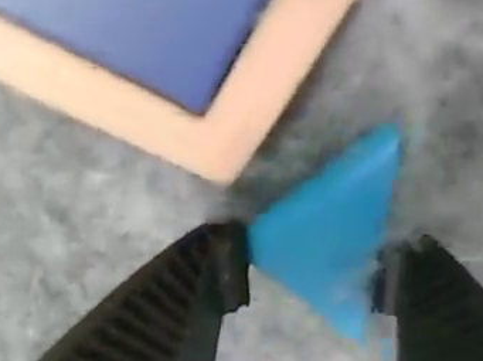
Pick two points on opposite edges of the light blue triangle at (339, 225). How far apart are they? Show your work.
Real size ≈ 2.2 cm
Opposite edges: (265, 211), (383, 234)
Size in the image = sqrt((383 - 265)^2 + (234 - 211)^2) = 120 px
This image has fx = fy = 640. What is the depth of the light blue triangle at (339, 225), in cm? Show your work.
Depth = focal length * real size / size in the image = 640 * 2.2 / 120 = 11.7 cm
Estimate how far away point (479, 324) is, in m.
0.097
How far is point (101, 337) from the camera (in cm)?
9.2
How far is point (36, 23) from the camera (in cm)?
9.4
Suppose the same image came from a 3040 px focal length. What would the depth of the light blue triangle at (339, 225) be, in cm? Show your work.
Depth = focal length * real size / size in the image = 3040 * 2.2 / 120 = 55.7 cm
